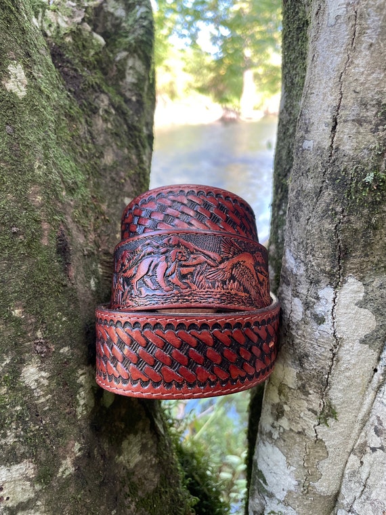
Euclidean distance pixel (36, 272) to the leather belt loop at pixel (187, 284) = 0.066 metres.
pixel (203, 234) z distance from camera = 0.221 metres.
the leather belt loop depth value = 0.216 metres.
